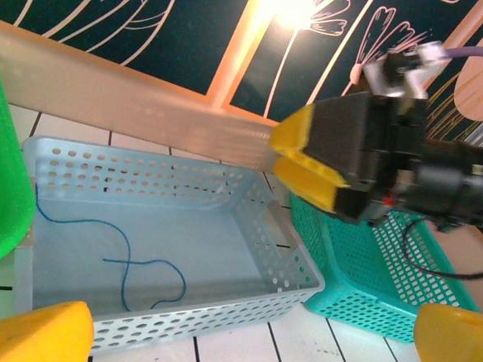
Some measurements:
**Say whether the teal basket @ (375, 293) appears up or down from the green basket @ (10, 202) in the image.**
down

**From the viewpoint of the camera, is the teal basket @ (375, 293) to the right or left of the green basket @ (10, 202)?**
right

**If someone dragged the teal basket @ (375, 293) to the green basket @ (10, 202), would that drag bring the object closer to the camera or farther from it?**
closer

